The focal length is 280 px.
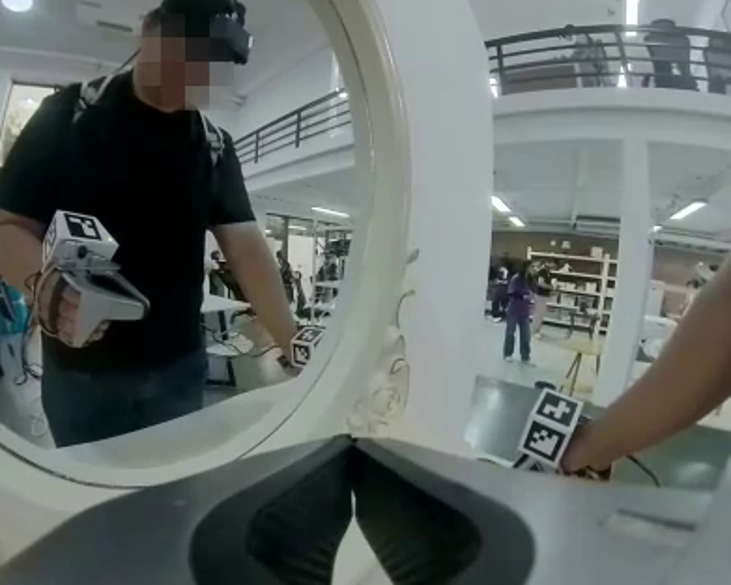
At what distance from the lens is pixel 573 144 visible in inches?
90.34

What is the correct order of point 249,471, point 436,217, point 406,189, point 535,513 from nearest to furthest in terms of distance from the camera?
point 535,513 < point 249,471 < point 406,189 < point 436,217

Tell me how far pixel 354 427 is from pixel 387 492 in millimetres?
304

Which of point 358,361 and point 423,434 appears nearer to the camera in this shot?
point 358,361

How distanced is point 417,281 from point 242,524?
0.42 meters

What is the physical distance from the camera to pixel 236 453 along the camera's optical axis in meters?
0.25

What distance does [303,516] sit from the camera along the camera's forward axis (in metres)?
0.07

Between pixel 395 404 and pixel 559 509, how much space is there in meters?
0.40

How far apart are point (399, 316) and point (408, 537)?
13.48 inches

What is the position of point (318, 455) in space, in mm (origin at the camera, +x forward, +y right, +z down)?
(87, -15, 56)

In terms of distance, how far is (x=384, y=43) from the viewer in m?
0.29

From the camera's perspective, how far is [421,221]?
0.43m

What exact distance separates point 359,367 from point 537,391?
3070mm

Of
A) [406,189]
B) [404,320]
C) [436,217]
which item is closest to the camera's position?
[406,189]

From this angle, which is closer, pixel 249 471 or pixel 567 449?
pixel 249 471

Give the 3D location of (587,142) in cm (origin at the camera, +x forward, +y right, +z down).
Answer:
(217.4, 215.3, -143.5)

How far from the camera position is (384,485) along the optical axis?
0.274 feet

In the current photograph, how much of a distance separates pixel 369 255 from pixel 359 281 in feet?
0.12

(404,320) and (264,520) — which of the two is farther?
(404,320)

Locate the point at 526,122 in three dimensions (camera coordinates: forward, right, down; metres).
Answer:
(2.365, 1.597, -1.668)

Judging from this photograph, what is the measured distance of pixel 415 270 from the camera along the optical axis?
43.2cm

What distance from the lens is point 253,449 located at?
257mm

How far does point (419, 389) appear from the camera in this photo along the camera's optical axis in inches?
20.54
